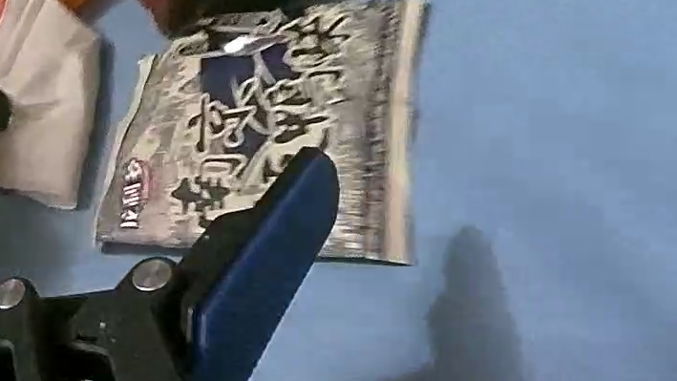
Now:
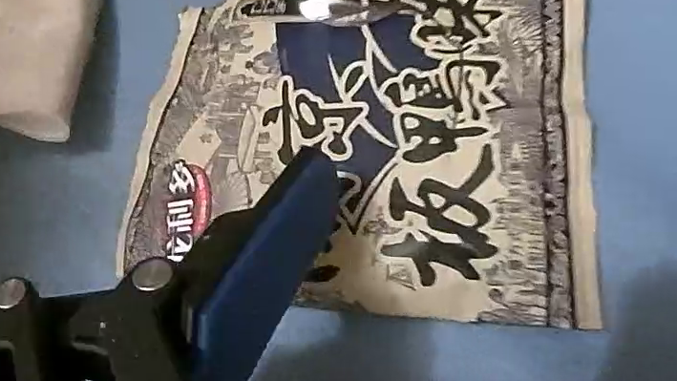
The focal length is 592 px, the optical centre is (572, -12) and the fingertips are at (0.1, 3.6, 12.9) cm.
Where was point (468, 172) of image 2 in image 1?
[313, 147]
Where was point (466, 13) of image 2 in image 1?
[325, 38]
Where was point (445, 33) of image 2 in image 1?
[309, 53]
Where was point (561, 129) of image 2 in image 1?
[386, 116]
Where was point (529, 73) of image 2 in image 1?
[364, 76]
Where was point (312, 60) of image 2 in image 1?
[221, 81]
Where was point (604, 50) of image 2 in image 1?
[445, 60]
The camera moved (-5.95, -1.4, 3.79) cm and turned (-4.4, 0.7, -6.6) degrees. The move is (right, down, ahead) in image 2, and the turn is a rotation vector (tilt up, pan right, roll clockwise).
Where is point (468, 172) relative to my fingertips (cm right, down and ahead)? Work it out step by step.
In image 1: (313, 147)
Lens distortion: too large to triangulate
Depth ≈ 12.1 cm
Right of the camera ≈ -2.2 cm
Down from the camera ≈ 3.9 cm
Offset = (right, down, depth) − fingertips = (-2.2, 3.9, 12.1) − (0.1, 3.6, 12.9) = (-2.3, 0.3, -0.8) cm
Between the fingers? maybe
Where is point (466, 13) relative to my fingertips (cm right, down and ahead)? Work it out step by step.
In image 1: (325, 38)
Lens distortion: too large to triangulate
Depth ≈ 14.9 cm
Right of the camera = (x − centre x) × depth ÷ focal length = (466 − 572) × 14.9 ÷ 592 = -2.7 cm
Down from the camera = (y − centre y) × depth ÷ focal length = (13 − (-12)) × 14.9 ÷ 592 = 0.6 cm
Offset = (right, down, depth) − fingertips = (-2.7, 0.6, 14.9) − (0.1, 3.6, 12.9) = (-2.8, -3.0, 2.0) cm
Between the fingers? no
